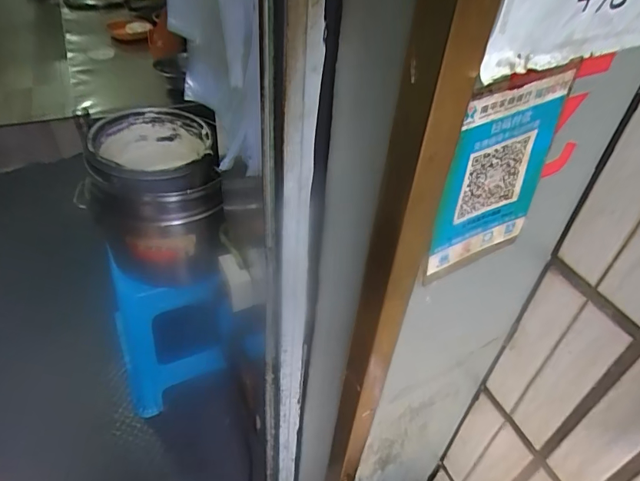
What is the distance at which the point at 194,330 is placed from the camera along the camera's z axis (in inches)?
46.95

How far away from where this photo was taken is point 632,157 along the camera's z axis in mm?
390

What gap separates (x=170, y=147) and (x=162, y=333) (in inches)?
19.55

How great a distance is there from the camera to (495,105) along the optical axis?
10.87 inches

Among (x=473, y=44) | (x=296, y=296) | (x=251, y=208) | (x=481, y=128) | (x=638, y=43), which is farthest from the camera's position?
(x=251, y=208)

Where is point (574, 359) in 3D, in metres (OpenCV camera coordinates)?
(0.274, 0.128, 0.495)

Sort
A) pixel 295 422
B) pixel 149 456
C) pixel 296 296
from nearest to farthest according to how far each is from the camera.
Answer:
1. pixel 296 296
2. pixel 295 422
3. pixel 149 456

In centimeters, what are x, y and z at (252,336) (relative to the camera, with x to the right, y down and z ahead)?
(-18.0, 25.5, 119.9)

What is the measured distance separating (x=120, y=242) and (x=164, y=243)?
0.357ft

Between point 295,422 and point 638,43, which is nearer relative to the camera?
point 638,43

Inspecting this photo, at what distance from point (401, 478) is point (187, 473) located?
74.0cm

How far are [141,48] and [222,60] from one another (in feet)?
3.089

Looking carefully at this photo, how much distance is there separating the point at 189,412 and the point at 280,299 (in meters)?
0.954

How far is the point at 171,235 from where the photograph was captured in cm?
100.6

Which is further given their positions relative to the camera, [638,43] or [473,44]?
[638,43]

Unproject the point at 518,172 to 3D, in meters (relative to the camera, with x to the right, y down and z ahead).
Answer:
(0.146, -0.050, 0.336)

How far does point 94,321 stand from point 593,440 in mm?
1990

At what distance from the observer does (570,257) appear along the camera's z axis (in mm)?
468

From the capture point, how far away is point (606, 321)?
1.482 ft

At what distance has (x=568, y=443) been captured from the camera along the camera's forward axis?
529mm

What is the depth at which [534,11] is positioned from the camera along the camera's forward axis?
244 mm

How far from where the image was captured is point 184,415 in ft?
4.239
